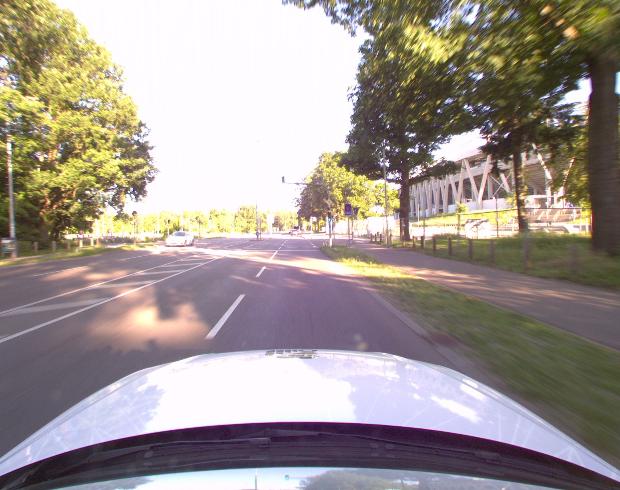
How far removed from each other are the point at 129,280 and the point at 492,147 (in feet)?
86.1

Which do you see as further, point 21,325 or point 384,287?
point 384,287

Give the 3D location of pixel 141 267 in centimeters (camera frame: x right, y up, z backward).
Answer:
(-702, -93, -1278)

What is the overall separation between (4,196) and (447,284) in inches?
1119

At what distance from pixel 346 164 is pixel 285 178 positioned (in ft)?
24.7

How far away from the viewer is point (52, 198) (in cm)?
2386

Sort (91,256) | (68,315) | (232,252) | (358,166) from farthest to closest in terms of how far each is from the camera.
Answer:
(358,166)
(232,252)
(91,256)
(68,315)

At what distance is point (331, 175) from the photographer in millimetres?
72105

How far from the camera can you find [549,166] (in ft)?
88.6

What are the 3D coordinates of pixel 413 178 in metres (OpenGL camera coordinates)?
(8.50, 5.51, -26.99)

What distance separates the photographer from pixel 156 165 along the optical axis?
29483 millimetres

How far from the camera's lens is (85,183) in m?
21.3

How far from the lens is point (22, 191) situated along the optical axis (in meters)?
21.9

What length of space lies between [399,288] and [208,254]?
14236 millimetres

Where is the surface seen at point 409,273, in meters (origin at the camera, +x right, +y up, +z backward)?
(3.15, -0.88, -10.56)

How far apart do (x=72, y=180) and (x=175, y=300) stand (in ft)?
74.9

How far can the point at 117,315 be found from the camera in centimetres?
564

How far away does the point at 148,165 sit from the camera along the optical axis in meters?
24.3

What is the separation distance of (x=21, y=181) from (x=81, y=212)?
14.2ft

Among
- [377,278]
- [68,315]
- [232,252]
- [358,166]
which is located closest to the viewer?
[68,315]

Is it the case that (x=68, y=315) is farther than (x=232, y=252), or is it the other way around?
(x=232, y=252)

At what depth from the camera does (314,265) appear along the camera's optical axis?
1357 cm
